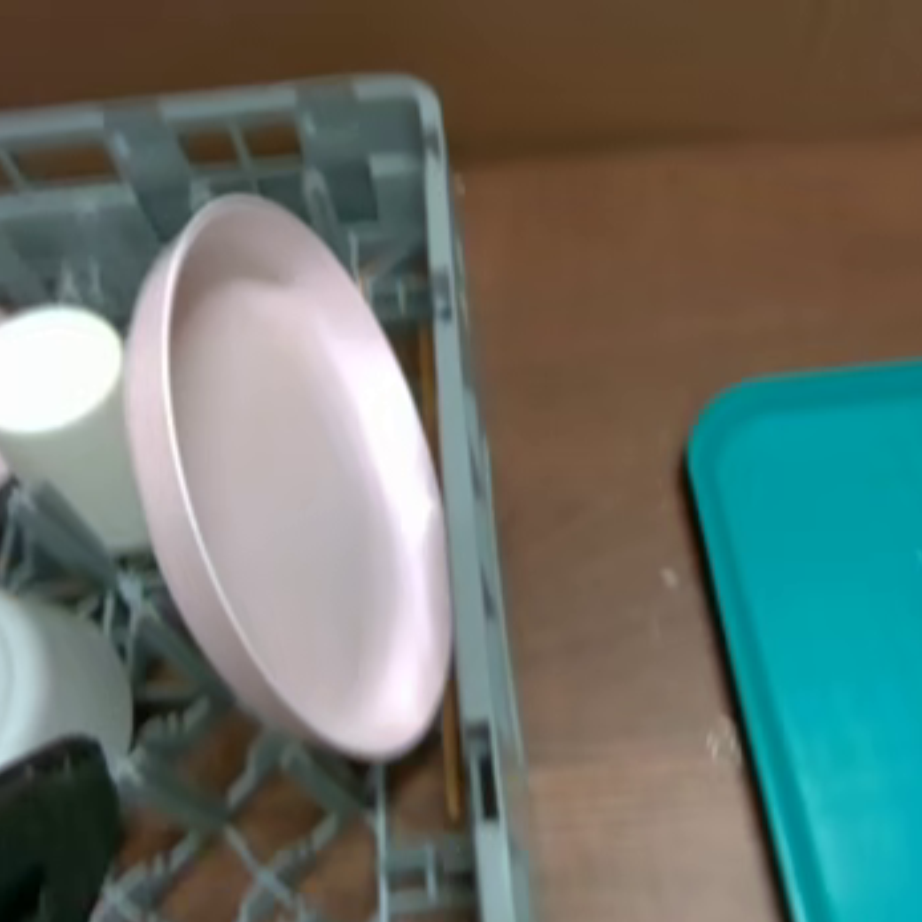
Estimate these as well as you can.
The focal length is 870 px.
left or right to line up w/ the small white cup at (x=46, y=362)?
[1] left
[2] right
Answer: [1]
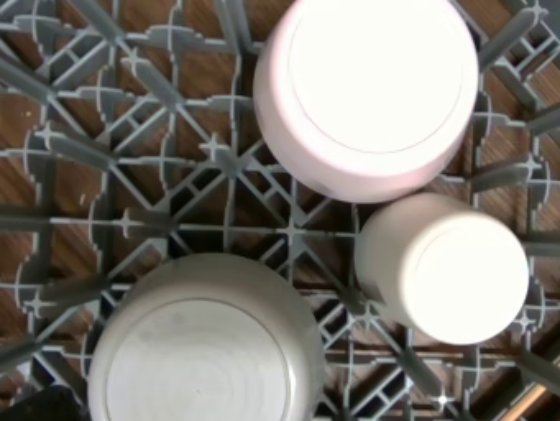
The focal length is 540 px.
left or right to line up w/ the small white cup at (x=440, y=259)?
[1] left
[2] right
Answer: [2]
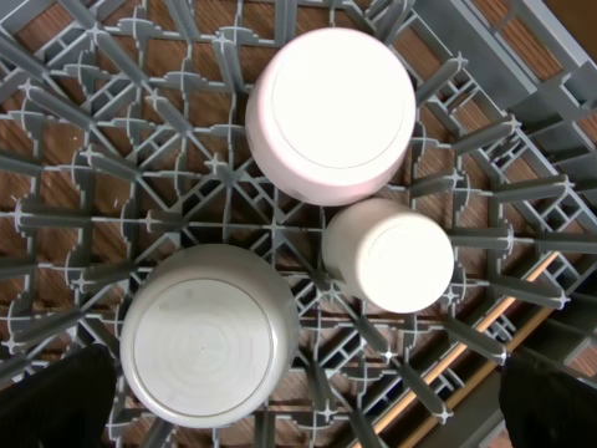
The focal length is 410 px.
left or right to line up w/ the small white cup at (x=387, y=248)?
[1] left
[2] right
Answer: [2]
